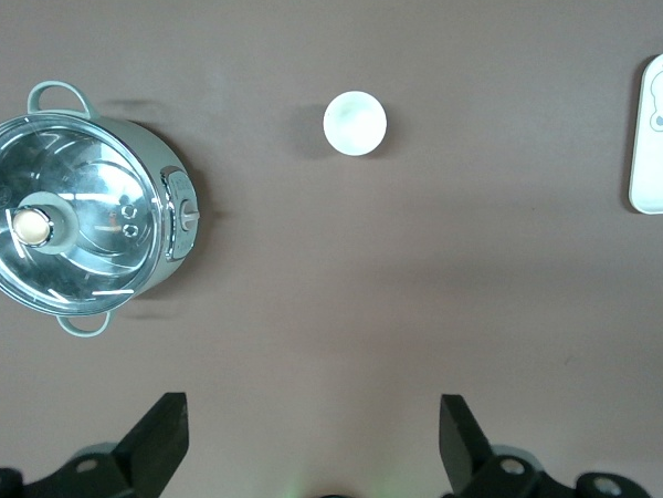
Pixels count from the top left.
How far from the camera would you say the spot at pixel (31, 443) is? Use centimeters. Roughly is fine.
73 centimeters.
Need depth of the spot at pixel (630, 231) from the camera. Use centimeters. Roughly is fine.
63 centimeters.
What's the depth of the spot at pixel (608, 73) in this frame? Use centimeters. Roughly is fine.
59 centimeters.
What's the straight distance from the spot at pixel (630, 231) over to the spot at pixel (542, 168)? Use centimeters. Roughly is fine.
17 centimeters.
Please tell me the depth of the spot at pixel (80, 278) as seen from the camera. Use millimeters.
594 millimeters.
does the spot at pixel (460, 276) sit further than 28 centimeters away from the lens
Yes.
